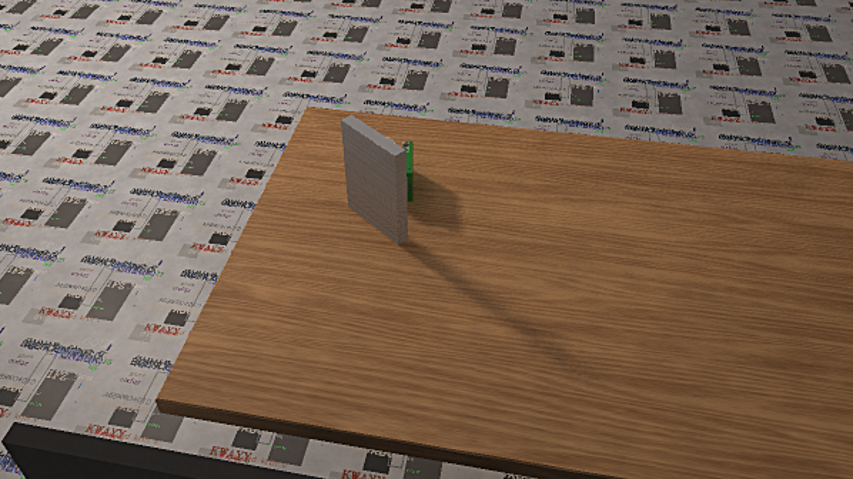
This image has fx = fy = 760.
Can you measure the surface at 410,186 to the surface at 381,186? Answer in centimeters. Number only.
10.1
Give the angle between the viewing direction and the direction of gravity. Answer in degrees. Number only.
46
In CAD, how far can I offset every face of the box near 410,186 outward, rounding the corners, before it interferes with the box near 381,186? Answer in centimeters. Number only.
4.9
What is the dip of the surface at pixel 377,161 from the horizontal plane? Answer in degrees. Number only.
90
